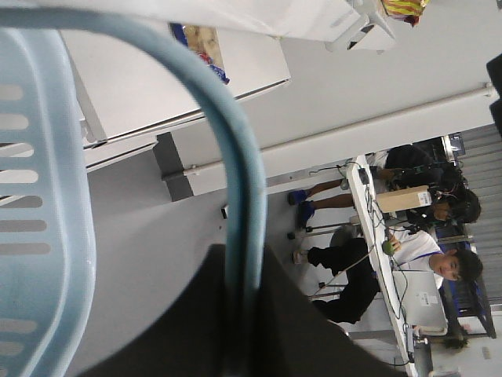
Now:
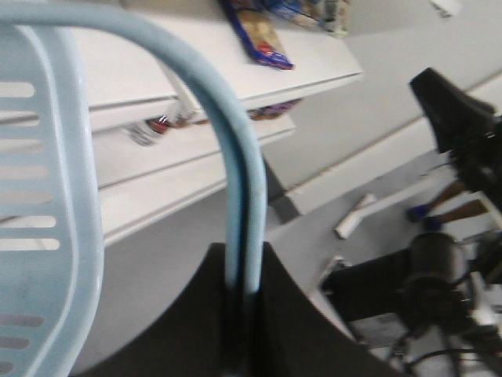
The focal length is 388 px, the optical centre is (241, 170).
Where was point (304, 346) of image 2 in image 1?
on the gripper
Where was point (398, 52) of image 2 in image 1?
[326, 68]
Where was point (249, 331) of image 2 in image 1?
on the gripper
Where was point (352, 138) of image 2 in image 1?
[262, 136]
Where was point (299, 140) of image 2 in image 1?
hidden
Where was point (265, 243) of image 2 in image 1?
on the gripper
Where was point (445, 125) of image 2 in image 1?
moved
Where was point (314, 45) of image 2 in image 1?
[251, 46]
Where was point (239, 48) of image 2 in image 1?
hidden
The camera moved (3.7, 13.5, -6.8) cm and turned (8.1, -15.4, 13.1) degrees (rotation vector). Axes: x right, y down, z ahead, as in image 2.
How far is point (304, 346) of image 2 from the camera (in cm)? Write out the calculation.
Match in image 1: it moves with the camera, so can't triangulate
Estimated depth ≈ 6.5 cm
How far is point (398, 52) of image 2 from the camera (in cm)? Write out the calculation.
Match in image 1: (326, 68)
Lens distortion: small
Without the rotation = (326, 68) rotated by (-8.1, 15.4, -13.1) degrees = (418, 88)
Disparity in y = 88 − 52 = 36 px
Pixels from centre = 88 − 170 = -82 px
Depth = (focal length × move down − pixels from centre × move ahead) ÷ disparity = (388 × 13.5 − (-82) × (-6.8)) ÷ 36 = (5238 − 557.6) ÷ 36 = 4680.4 ÷ 36 = 130.0 cm
